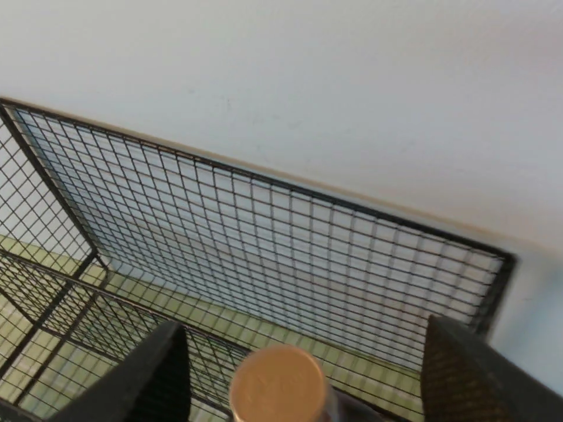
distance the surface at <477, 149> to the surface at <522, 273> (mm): 111
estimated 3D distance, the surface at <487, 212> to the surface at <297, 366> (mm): 161
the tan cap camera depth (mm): 180
